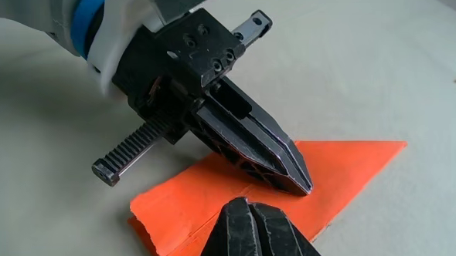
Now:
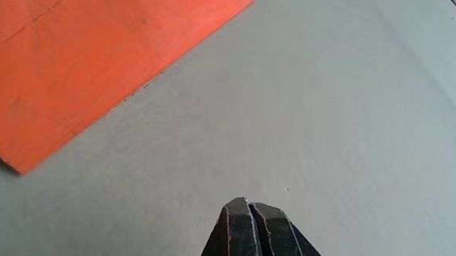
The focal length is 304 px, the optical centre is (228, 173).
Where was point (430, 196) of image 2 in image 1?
out of view
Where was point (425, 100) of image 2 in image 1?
out of view
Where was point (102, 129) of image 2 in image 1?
out of view
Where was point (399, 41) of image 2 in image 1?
out of view
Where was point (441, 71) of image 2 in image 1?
out of view
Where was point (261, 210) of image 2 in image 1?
on the gripper
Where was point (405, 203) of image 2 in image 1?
out of view
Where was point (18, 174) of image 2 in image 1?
out of view
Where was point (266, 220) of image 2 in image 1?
on the gripper
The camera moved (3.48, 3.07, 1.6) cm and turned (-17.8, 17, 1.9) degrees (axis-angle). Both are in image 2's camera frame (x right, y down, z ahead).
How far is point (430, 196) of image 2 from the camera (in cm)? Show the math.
In image 1: out of view, so can't triangulate
Depth ≈ 16.2 cm
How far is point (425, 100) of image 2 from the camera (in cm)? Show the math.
In image 1: out of view, so can't triangulate
Depth ≈ 17.8 cm
